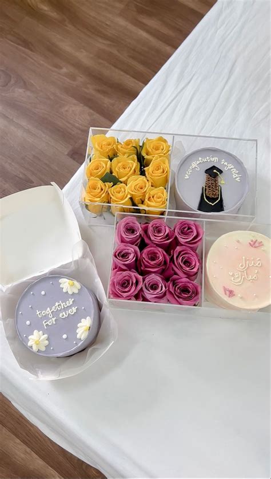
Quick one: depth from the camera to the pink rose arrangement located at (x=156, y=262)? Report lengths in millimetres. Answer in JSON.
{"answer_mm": 811}
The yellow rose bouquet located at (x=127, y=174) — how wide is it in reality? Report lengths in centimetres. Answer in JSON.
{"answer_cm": 12.6}
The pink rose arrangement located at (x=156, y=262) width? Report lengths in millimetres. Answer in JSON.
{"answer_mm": 124}
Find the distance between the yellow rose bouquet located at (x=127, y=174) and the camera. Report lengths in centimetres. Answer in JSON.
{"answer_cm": 87.5}
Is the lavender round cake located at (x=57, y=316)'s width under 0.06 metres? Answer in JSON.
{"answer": false}
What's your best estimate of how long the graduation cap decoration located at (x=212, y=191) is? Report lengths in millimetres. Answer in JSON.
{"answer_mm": 73}
